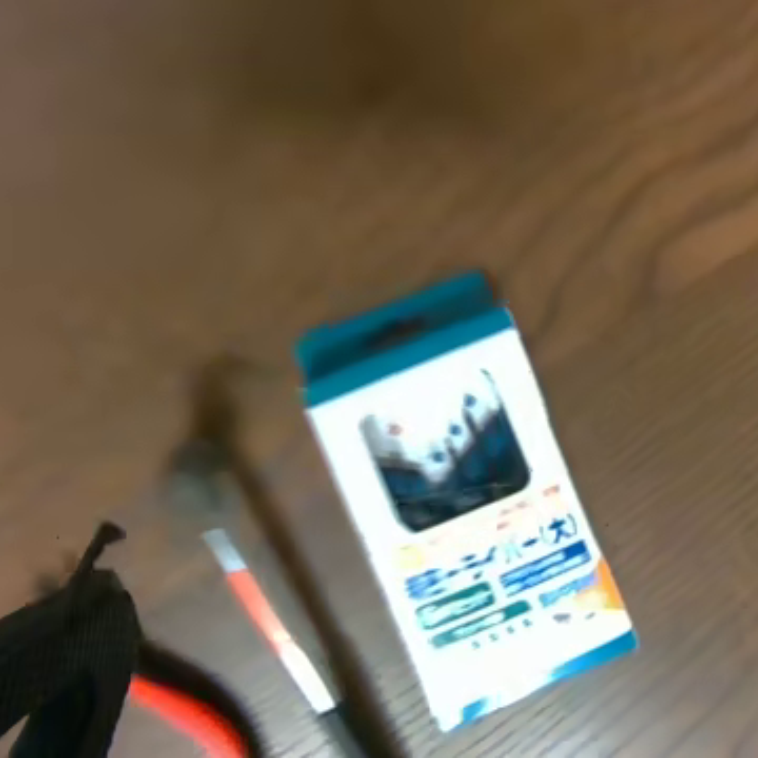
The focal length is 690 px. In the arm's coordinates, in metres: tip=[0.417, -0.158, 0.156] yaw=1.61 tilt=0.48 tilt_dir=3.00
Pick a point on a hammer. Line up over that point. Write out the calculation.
Hammer: at (264, 601)
Where the gripper would land: (422, 494)
Error right in the picture: about -0.058 m
Error up in the picture: about -0.043 m
Picture right, in the arm's axes = (cos(yaw), sin(yaw)) = (cos(1.61), sin(1.61)) = (-0.039, 0.999)
Picture up, in the arm's axes = (-sin(yaw), cos(yaw)) = (-0.999, -0.039)
Move = error right * picture right + error up * picture up = -0.058 * (-0.039, 0.999) + (-0.043) * (-0.999, -0.039) = (0.045, -0.056) m
Goal = tip + move = (0.417, -0.158) + (0.045, -0.056) = (0.462, -0.214) m
Distance to move = sqrt(0.045^2 + (-0.056)^2) = 0.072 m
Lined up to begin with (within 0.02 m)? 0.072 >= 0.02, so no
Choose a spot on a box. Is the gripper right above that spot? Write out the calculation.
Box: at (460, 495)
Where the gripper would land: (422, 494)
Error right in the picture: about 0.013 m
Error up in the picture: about -0.001 m
Picture right, in the arm's axes = (cos(yaw), sin(yaw)) = (cos(1.61), sin(1.61)) = (-0.039, 0.999)
Picture up, in the arm's axes = (-sin(yaw), cos(yaw)) = (-0.999, -0.039)
Move = error right * picture right + error up * picture up = 0.013 * (-0.039, 0.999) + (-0.001) * (-0.999, -0.039) = (0.000, 0.013) m
Goal = tip + move = (0.417, -0.158) + (0.000, 0.013) = (0.417, -0.145) m
Distance to move = sqrt(0.000^2 + 0.013^2) = 0.013 m
Lined up (within 0.02 m)? 0.013 < 0.02, so yes
